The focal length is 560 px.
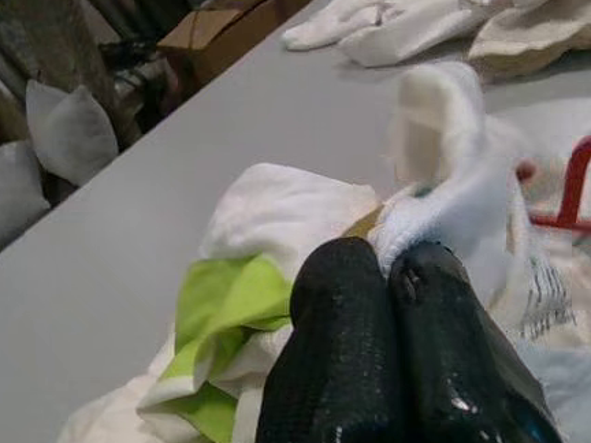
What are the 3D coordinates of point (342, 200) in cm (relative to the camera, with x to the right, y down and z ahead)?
(2.2, -1.0, 25.2)

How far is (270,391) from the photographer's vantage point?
0.07 meters

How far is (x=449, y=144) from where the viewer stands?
119 millimetres

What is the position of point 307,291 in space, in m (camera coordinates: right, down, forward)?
(0.002, 0.010, 0.079)

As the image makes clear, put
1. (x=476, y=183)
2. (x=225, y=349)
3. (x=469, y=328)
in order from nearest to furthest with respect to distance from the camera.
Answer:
(x=469, y=328) < (x=476, y=183) < (x=225, y=349)

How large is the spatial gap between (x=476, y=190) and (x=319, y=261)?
0.130 ft

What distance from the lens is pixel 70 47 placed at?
126.6 cm

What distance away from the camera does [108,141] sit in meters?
1.28

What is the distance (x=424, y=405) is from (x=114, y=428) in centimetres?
27.0

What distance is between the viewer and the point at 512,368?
63 millimetres

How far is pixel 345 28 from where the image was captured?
0.62 meters

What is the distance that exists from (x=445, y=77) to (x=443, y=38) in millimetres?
405

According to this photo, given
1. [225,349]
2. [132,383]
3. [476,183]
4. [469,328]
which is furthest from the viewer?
[132,383]

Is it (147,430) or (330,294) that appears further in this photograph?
(147,430)

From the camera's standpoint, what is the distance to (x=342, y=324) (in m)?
0.07

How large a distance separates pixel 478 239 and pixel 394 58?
17.71 inches

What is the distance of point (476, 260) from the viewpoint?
0.369 ft

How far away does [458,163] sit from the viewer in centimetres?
11.3

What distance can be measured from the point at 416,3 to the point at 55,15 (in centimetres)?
101.6

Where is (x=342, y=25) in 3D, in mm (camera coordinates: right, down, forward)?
(54, -222, 621)

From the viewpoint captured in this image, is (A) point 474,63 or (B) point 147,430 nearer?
(B) point 147,430

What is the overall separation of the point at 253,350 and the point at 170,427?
7.6 centimetres

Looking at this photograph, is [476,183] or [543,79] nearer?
[476,183]
